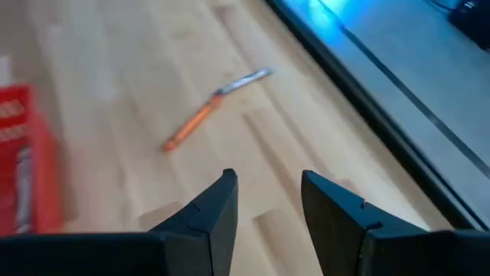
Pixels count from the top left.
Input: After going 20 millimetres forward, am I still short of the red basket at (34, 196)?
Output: yes
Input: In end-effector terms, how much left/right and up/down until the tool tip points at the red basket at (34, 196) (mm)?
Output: left: 159, down: 41
